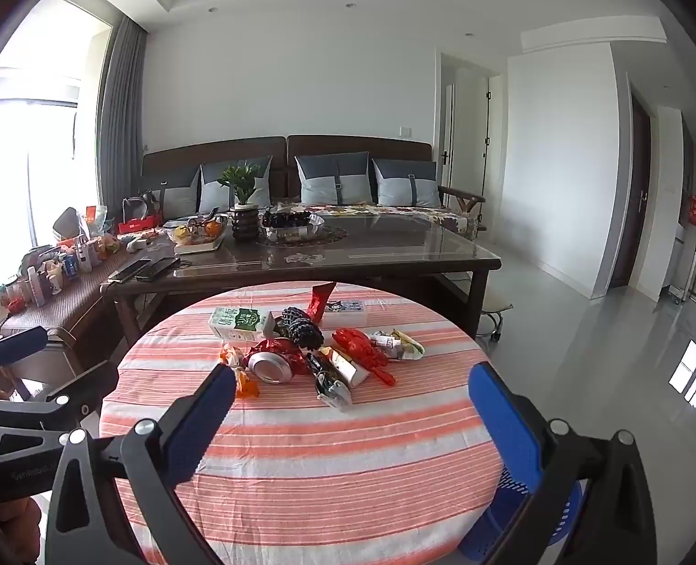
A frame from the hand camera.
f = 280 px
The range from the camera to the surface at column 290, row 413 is 0.34 m.
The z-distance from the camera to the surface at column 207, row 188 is 1.87 m.
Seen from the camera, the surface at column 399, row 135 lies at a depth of 2.28 m.
